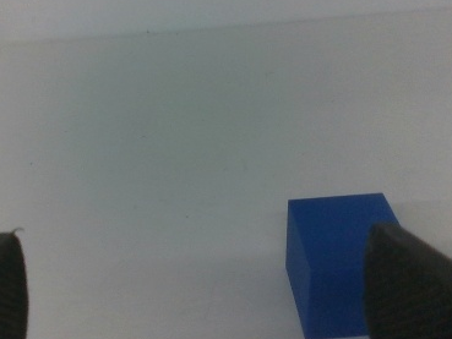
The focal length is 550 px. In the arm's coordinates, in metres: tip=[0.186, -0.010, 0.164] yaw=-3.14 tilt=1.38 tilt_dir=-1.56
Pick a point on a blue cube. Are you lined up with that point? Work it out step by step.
Blue cube: at (330, 222)
Going straight down, the gripper lands: below the image
Offset right in the image ≈ 0.066 m
Offset up in the image ≈ 0.123 m
Image right, in the arm's axes = (cos(yaw), sin(yaw)) = (cos(-3.14), sin(-3.14)) = (-1.000, -0.002)
Image up, in the arm's axes = (-sin(yaw), cos(yaw)) = (0.002, -1.000)
Move = offset right × image right + offset up × image up = 0.066 × (-1.000, -0.002) + 0.123 × (0.002, -1.000) = (-0.066, -0.123) m
Goal = tip + move = (0.186, -0.010) + (-0.066, -0.123) = (0.120, -0.133) m
Length of the move = √((-0.066)² + (-0.123)²) = 0.140 m
Lined up (within 0.02 m)? 0.140 ≥ 0.02, so no
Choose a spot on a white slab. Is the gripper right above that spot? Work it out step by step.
White slab: at (134, 145)
Going straight down, the gripper lands: below the image
Offset right in the image ≈ -0.047 m
Offset up in the image ≈ 0.282 m
Image right, in the arm's axes = (cos(yaw), sin(yaw)) = (cos(-3.14), sin(-3.14)) = (-1.000, -0.002)
Image up, in the arm's axes = (-sin(yaw), cos(yaw)) = (0.002, -1.000)
Move = offset right × image right + offset up × image up = -0.047 × (-1.000, -0.002) + 0.282 × (0.002, -1.000) = (0.048, -0.282) m
Goal = tip + move = (0.186, -0.010) + (0.048, -0.282) = (0.234, -0.292) m
Length of the move = √(0.048² + (-0.282)²) = 0.286 m
Lined up (within 0.02 m)? 0.286 ≥ 0.02, so no
